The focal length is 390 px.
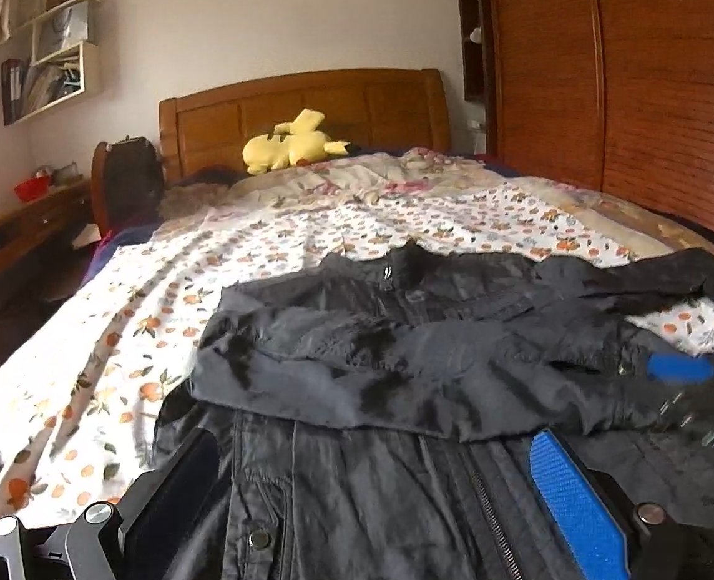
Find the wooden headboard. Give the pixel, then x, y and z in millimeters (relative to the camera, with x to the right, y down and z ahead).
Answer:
(314, 103), at (-218, -936, 1764)

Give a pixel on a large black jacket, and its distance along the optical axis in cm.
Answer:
[377,559], 19.2 cm

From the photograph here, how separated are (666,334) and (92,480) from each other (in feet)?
2.209

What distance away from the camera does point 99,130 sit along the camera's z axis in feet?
5.340

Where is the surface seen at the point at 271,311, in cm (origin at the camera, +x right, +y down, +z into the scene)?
(-10.9, 2.6, 48.4)

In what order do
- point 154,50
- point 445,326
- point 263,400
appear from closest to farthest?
point 263,400 < point 445,326 < point 154,50

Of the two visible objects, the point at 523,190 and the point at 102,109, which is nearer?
the point at 523,190

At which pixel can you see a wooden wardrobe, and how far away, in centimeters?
(658, 90), 69.3 centimeters

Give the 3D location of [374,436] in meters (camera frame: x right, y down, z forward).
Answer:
(0.013, 0.115, 0.287)

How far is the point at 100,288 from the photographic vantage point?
2.504 feet

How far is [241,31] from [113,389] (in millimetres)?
1939

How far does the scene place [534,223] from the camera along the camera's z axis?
80.7 centimetres

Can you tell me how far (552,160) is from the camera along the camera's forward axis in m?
1.268

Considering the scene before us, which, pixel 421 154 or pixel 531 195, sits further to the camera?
pixel 421 154

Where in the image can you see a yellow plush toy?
(293, 144)

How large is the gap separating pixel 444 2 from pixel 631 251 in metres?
1.947

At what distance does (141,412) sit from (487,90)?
1807 millimetres

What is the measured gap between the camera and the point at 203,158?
1.719 m

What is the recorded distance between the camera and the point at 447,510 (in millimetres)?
214

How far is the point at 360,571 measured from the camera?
0.607ft

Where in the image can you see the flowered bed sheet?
(140, 303)

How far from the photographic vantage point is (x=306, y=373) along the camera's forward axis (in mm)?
370
